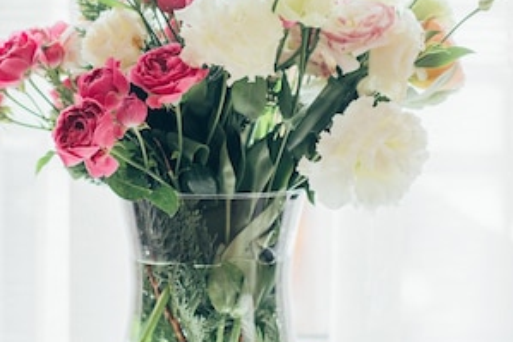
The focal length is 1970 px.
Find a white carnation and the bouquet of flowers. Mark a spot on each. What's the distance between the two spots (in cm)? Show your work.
White carnation: pixel (368, 155), depth ≈ 124.6 cm
Bouquet of flowers: pixel (227, 179), depth ≈ 130.5 cm
Offset in the image plane ≈ 9.0 cm
Depth offset = 130.5 − 124.6 = 5.9 cm
Straight-line distance = √(offset in the image plane² + depth offset²) = √(9.0² + 5.9²) = 10.8 cm
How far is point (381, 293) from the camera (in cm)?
175.4
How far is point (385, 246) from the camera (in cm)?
175.1
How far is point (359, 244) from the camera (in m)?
1.752
